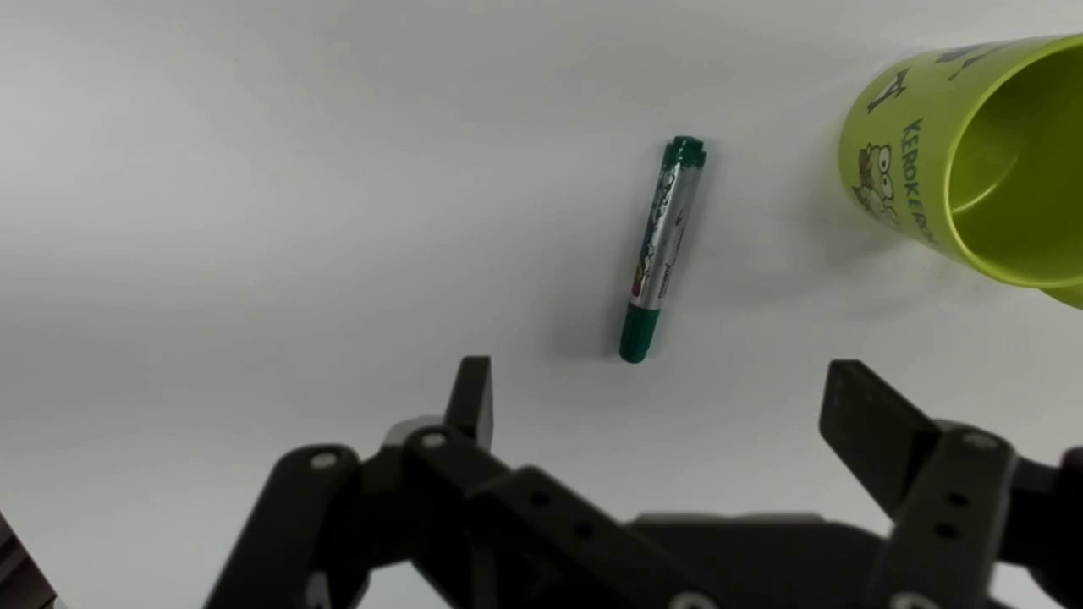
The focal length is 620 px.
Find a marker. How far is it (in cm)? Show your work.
Position in the image: (662, 244)
Edges: (633, 363), (689, 137)
Size in pixels = √((689 - 633)² + (363 - 137)²) = 233 px
Real size ≈ 12.0 cm
Distance = focal length × real size / size in pixels = 620 × 12.0 / 233 = 31.9 cm
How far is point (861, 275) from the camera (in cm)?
32.6
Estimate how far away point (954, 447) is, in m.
0.114
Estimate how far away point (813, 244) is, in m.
0.322
